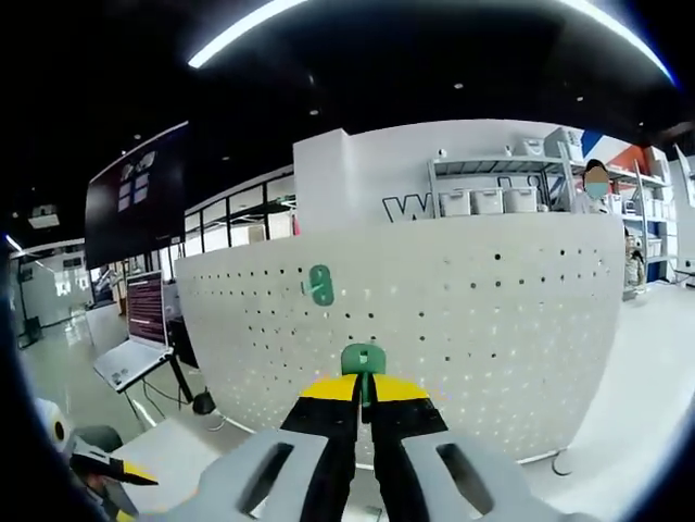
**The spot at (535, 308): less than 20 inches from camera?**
yes

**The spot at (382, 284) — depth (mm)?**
225 millimeters

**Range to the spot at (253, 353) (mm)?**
298 millimeters

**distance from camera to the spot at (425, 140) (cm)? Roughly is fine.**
242 centimeters

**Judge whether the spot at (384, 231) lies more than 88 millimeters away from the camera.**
yes

